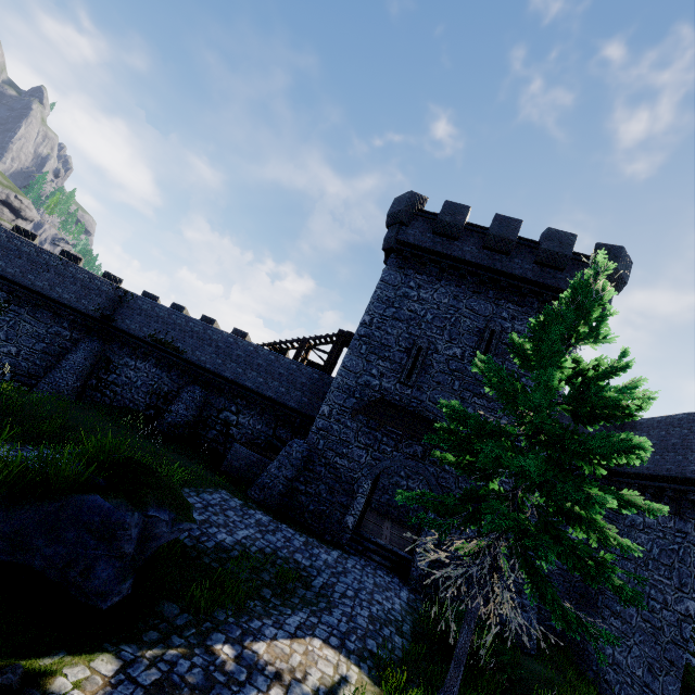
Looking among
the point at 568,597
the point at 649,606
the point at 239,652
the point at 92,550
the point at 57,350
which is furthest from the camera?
the point at 57,350

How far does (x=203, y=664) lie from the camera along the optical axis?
5.47 meters

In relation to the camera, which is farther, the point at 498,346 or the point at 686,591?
the point at 498,346

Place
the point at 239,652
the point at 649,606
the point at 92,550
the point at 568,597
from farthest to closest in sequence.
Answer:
1. the point at 568,597
2. the point at 649,606
3. the point at 239,652
4. the point at 92,550

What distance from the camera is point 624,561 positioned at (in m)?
14.2

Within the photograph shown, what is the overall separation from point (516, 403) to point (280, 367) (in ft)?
48.0

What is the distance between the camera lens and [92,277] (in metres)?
22.8

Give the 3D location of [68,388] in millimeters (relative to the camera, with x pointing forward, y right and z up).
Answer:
(21547, -17271, -2525)

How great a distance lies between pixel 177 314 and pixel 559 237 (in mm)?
22284

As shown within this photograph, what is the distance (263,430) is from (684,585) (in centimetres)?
1850

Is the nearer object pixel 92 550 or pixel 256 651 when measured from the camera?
pixel 92 550

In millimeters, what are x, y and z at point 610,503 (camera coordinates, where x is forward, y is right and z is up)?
(5664, 4292, -2540)

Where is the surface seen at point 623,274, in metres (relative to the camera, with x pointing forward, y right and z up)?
(15.91, 12.66, 3.36)

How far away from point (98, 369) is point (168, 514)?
67.6 ft

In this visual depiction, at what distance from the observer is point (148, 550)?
23.6ft

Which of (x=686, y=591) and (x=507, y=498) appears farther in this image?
(x=686, y=591)

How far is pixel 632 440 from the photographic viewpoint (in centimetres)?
588

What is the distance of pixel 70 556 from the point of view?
17.4ft

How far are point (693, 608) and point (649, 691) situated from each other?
3085 mm

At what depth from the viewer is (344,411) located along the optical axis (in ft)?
53.8

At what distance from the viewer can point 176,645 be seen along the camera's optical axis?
5.64m

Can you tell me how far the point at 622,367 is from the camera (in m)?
7.45

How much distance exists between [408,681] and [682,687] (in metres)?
9.33
